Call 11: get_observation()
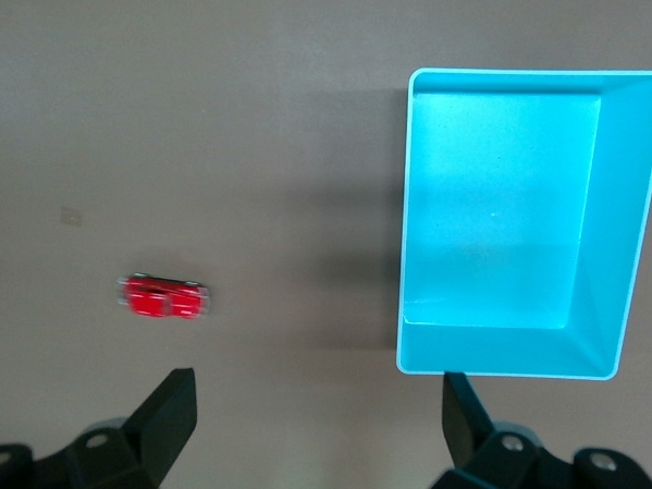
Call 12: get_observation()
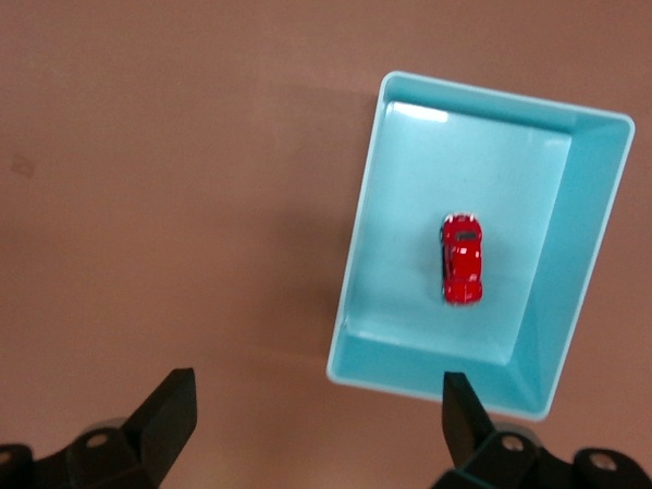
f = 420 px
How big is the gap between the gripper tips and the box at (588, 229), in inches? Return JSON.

{"estimate_in": 14.4}

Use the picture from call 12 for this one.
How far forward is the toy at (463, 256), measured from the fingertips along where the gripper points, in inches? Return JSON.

{"estimate_in": 11.8}

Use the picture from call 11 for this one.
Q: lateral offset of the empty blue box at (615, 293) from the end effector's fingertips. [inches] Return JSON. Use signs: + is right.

{"right_in": 11.7}

